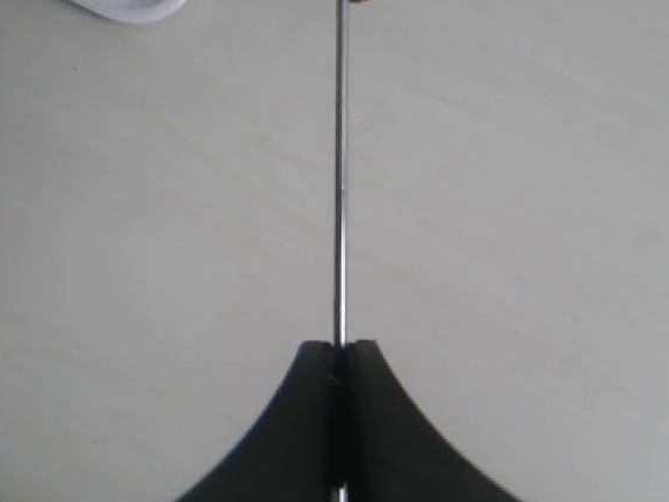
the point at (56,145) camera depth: 0.284m
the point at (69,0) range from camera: 0.285m
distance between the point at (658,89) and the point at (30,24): 0.309m
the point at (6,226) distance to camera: 0.284m
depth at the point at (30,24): 0.286m
